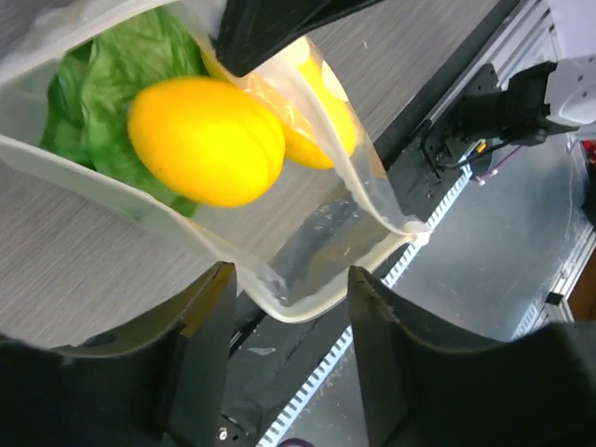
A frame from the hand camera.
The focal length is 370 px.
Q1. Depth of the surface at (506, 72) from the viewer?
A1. About 23.4in from the camera.

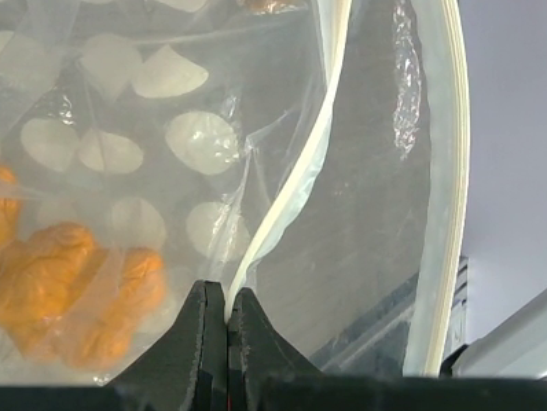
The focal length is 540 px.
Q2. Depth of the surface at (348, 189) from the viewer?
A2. About 23.0in from the camera.

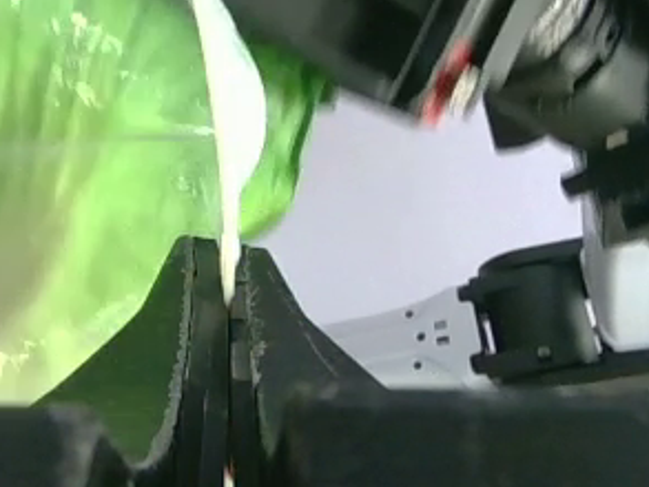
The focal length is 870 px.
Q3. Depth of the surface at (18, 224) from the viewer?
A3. About 5.1in from the camera.

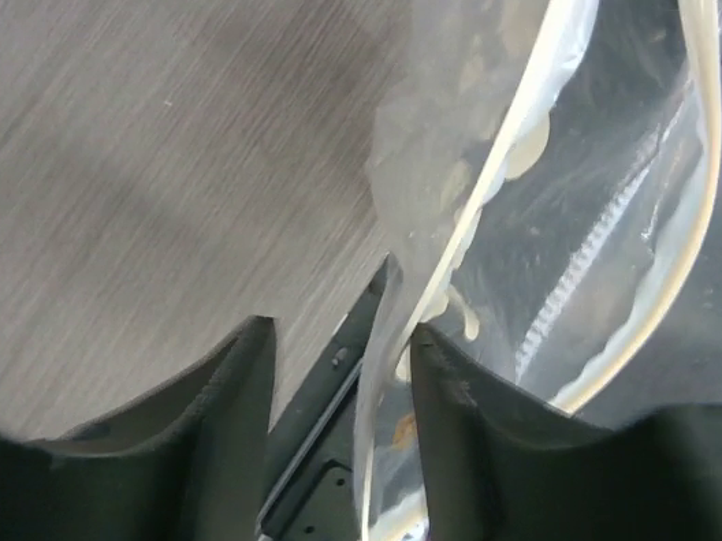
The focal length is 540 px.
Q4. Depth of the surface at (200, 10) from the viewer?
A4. About 11.9in from the camera.

